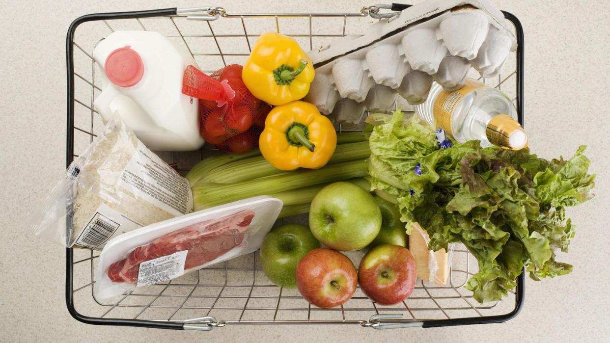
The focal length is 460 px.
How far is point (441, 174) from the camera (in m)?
0.44
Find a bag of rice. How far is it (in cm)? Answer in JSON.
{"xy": [112, 192], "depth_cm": 43.6}
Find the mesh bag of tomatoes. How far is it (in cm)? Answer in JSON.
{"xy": [226, 108], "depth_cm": 49.5}
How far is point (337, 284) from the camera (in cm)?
49.4
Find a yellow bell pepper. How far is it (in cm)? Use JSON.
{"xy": [297, 137], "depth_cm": 48.8}
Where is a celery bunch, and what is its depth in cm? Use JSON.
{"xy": [277, 181], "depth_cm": 54.1}
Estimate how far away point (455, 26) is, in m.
0.42
